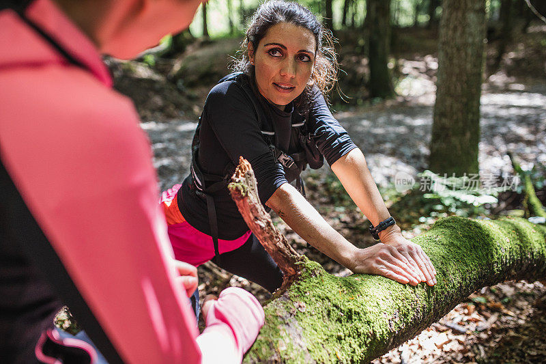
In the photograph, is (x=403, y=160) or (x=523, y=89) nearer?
(x=403, y=160)

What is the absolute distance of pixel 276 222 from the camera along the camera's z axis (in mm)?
4430

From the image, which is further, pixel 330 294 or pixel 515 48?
pixel 515 48

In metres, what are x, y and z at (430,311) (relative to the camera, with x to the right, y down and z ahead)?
(0.76, 0.63, 1.75)

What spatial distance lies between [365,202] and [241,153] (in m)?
0.85

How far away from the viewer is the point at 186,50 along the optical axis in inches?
717

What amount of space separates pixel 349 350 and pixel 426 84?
48.1 ft

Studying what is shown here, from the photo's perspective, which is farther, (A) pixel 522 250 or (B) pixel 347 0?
(B) pixel 347 0

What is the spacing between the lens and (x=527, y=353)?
108 inches

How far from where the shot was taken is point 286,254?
149 cm

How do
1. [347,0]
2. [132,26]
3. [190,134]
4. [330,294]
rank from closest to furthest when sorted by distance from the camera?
[132,26] < [330,294] < [190,134] < [347,0]

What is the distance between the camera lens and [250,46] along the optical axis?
2.23m

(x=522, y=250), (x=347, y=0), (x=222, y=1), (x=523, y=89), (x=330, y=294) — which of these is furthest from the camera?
(x=222, y=1)

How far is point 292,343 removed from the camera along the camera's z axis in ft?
4.17

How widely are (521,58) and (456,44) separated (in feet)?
45.9

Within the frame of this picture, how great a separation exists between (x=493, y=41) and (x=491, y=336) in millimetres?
19756

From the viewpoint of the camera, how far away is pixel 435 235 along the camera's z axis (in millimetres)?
2152

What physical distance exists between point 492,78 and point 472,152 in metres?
12.3

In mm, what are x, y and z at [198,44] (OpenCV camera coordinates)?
(-3698, -6885, 18109)

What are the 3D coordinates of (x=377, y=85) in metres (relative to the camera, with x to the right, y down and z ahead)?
(3.57, -3.31, 12.37)

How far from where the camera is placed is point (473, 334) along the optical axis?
2.92 meters

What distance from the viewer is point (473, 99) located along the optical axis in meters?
4.86

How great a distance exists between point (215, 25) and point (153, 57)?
90.4 ft
